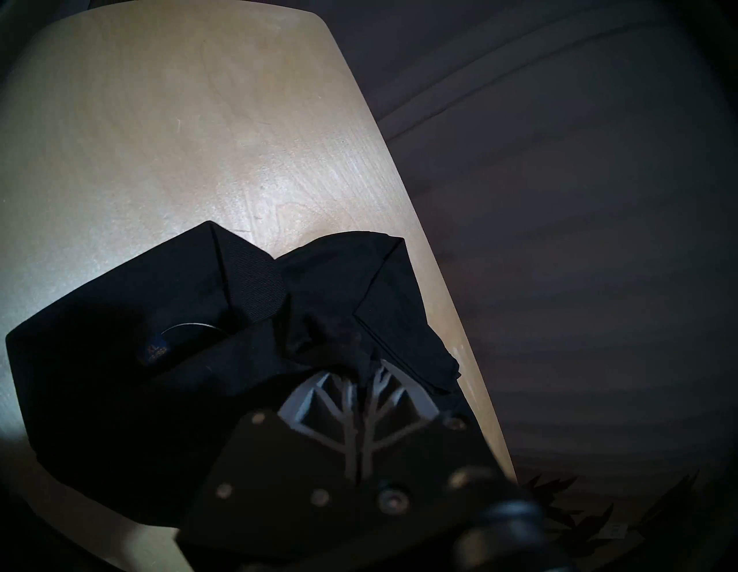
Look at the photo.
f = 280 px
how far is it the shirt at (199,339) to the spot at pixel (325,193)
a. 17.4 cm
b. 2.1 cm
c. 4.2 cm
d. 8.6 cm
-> a
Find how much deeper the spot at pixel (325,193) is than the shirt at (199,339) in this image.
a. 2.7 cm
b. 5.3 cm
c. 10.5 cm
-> c
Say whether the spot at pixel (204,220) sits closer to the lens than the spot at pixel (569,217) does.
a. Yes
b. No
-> a
